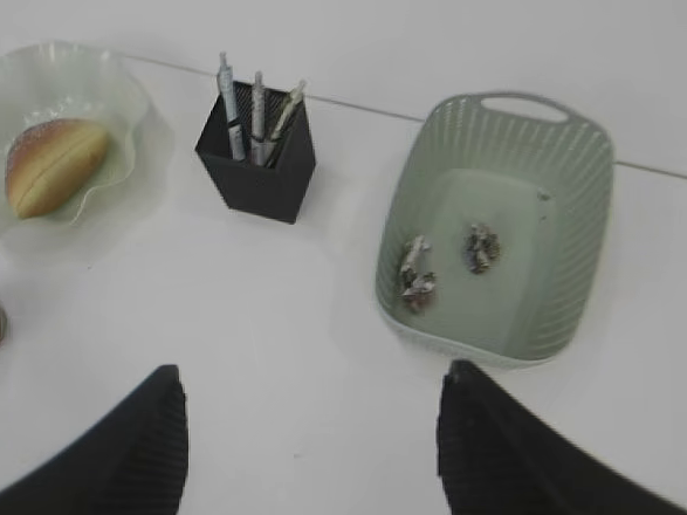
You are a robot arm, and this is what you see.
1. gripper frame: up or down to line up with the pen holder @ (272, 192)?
down
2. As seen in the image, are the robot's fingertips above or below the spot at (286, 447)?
above
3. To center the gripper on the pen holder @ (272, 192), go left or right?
left
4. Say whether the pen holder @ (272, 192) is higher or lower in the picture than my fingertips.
higher
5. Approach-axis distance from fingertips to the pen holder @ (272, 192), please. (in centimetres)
37.9
